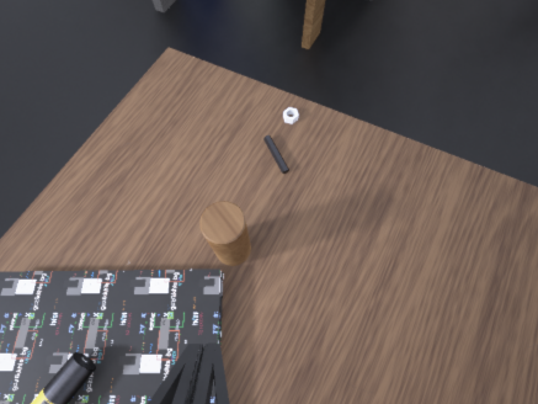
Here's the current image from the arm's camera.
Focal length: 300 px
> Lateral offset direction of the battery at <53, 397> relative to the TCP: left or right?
Left, as far as I can tell.
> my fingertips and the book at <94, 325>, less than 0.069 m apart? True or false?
False.
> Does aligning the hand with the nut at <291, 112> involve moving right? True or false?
True.
